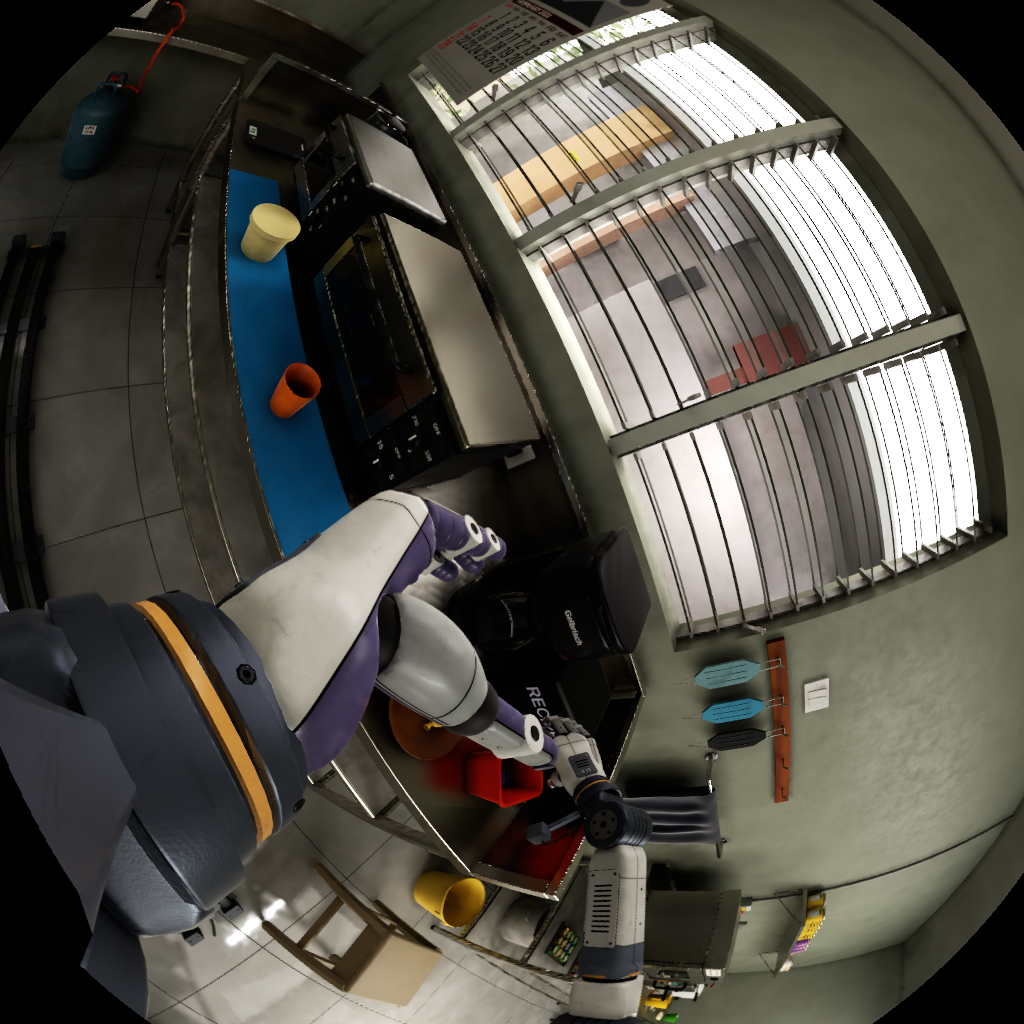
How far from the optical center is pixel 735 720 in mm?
833

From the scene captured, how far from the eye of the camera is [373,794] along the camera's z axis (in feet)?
2.276

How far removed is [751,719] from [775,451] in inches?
129.96

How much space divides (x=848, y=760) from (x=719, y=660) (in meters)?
0.665

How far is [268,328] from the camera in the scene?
0.502 meters

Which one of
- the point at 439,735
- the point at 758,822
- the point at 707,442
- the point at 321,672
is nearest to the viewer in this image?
the point at 321,672

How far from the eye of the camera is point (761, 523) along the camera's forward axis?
3366 millimetres

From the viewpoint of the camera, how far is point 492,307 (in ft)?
2.858

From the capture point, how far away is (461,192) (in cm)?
86.8

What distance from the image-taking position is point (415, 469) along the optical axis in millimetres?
528

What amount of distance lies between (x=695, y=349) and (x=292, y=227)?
3.820 metres

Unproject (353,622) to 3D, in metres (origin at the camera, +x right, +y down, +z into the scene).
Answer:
(-0.036, 0.025, 0.078)

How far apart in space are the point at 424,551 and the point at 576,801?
0.504 meters

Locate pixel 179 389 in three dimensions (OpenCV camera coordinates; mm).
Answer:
(-1068, -393, 834)

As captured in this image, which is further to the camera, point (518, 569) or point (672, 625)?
point (672, 625)

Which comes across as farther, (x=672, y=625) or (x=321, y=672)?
(x=672, y=625)

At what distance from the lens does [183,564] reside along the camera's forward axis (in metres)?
0.896

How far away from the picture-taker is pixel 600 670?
78.5cm

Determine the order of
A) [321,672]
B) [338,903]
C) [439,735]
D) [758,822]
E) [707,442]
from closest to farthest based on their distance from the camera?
[321,672] → [439,735] → [338,903] → [758,822] → [707,442]

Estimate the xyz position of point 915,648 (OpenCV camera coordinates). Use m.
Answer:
(1.072, 0.363, 0.537)

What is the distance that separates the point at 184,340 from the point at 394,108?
47.78 inches

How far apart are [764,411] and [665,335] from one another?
166.7cm
